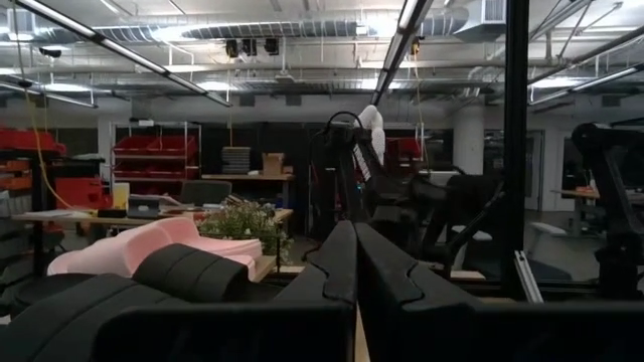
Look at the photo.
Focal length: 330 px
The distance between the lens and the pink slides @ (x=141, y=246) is thirty-nine centimetres.
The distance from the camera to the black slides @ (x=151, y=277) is twenty-five centimetres.
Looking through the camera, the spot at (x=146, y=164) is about five hundred eight centimetres away.
